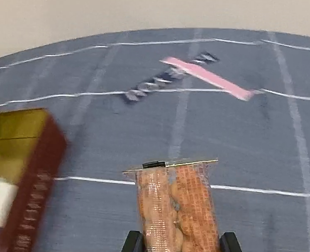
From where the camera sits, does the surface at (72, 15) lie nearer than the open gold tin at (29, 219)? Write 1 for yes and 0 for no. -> 0
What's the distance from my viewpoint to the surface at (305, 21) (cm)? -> 34.1 cm
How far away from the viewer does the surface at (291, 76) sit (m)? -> 0.289 m
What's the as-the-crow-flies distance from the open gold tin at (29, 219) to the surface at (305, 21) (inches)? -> 18.0 in
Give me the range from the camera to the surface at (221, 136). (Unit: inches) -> 9.5 in
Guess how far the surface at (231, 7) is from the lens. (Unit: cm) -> 36.9 cm
